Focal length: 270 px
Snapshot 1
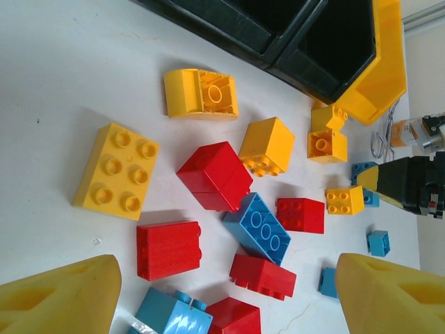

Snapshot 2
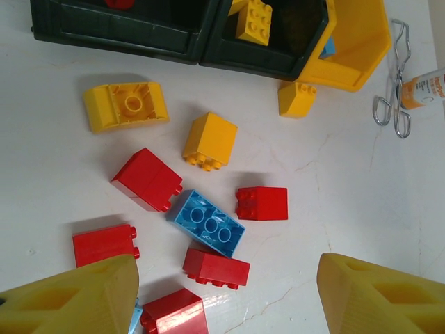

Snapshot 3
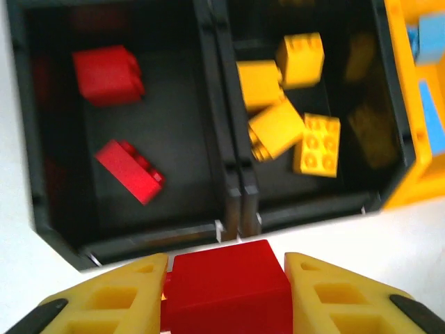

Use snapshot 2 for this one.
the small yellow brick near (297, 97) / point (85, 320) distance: 29.0 cm
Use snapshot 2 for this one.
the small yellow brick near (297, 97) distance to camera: 30.4 cm
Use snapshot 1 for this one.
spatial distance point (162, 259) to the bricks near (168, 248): 0.8 cm
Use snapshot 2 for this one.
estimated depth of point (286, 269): 30.1 cm
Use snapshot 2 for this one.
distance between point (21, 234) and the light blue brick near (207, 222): 13.5 cm
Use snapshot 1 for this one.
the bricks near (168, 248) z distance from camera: 17.0 cm
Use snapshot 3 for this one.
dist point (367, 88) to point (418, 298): 20.8 cm
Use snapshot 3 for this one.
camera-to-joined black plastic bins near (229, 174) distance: 16.5 cm
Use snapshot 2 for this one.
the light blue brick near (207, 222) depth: 24.1 cm
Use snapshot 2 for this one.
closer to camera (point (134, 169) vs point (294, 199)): Point (134, 169)
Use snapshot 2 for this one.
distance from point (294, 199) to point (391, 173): 23.1 cm
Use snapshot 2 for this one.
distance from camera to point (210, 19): 21.5 cm
